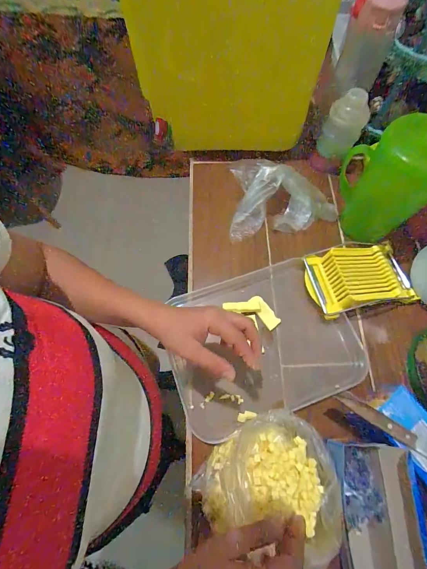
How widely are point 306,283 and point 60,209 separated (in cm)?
47.4

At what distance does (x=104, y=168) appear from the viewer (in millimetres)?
514

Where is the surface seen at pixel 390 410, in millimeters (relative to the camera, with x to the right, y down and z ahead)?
(238, 168, 352)

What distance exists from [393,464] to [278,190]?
52.5cm

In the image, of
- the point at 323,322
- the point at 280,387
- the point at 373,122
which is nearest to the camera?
the point at 280,387

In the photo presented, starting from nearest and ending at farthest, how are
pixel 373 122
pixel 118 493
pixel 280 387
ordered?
1. pixel 118 493
2. pixel 280 387
3. pixel 373 122

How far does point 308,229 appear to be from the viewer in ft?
1.84

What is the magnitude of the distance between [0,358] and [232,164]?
1.839ft

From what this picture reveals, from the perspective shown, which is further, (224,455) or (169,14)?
(224,455)

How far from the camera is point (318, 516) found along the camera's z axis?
0.36m

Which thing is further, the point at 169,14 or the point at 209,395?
the point at 209,395

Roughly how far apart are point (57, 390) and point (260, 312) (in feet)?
1.11

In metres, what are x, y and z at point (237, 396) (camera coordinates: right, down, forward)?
(0.041, 0.182, 0.438)

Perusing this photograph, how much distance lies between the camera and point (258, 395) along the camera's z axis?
0.44m

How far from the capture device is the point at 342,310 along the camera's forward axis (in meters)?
0.46

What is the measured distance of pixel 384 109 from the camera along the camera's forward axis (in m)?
0.60

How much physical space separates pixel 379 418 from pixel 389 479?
207 mm

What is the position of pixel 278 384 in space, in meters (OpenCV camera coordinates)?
(0.109, 0.164, 0.442)

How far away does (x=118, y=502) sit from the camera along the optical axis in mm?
302

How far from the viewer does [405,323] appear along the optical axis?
499 mm

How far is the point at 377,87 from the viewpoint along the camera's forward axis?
1.936 ft

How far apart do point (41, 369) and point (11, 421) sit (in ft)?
0.13

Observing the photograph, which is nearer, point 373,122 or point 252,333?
point 252,333
